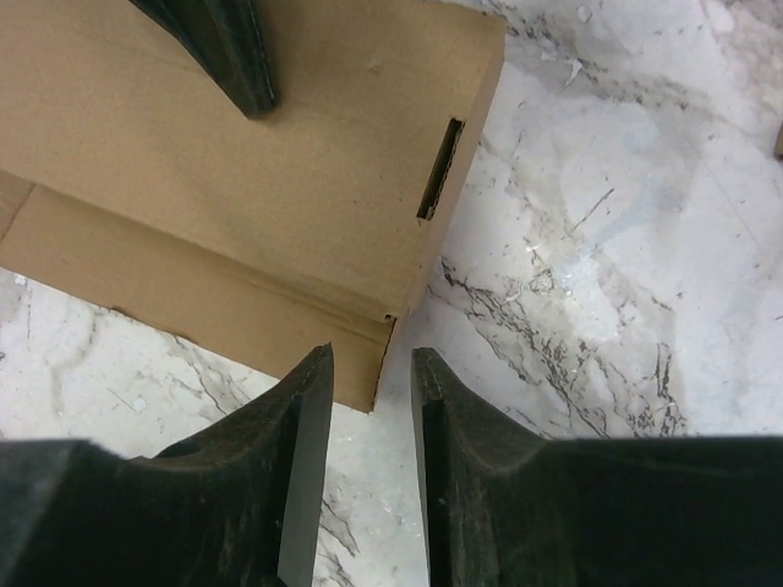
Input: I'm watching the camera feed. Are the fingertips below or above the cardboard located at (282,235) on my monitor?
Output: below
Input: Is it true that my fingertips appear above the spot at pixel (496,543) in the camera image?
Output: yes
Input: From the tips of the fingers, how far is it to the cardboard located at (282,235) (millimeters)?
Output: 46
